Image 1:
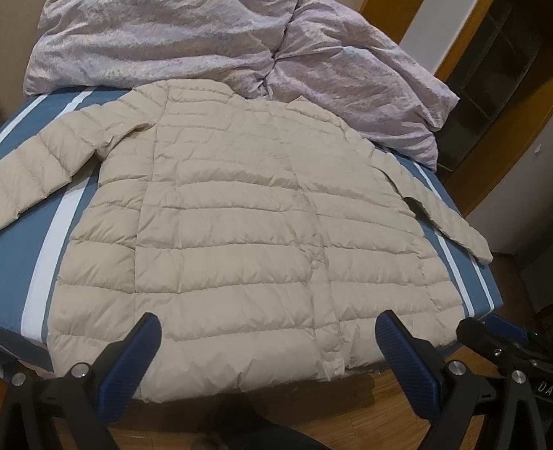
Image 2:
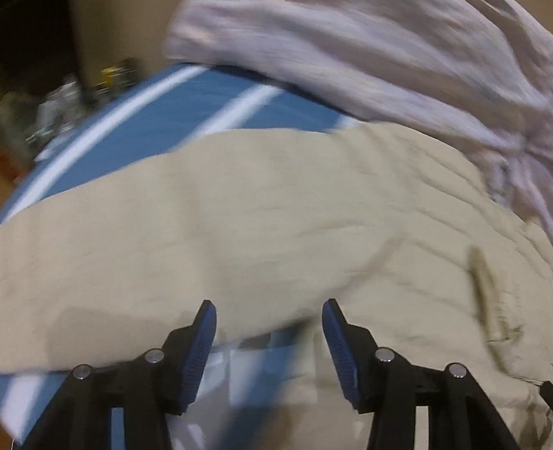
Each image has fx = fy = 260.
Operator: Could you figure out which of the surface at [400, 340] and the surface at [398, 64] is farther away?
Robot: The surface at [398, 64].
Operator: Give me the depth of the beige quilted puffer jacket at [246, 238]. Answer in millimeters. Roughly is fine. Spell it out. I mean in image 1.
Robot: Two hundred sixty-seven millimetres.
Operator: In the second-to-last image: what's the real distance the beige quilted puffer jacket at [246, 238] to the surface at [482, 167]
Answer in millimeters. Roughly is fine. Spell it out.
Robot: One thousand eight hundred six millimetres.
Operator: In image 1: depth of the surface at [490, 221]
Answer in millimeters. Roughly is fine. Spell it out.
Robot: One thousand five hundred eighty-three millimetres.
